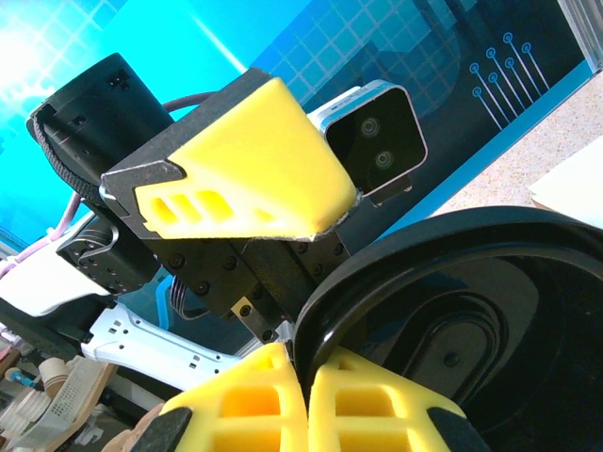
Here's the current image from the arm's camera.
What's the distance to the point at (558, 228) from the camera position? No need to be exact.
0.07 metres
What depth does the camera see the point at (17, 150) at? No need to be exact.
0.62 metres
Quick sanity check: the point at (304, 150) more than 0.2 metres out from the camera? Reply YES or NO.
NO
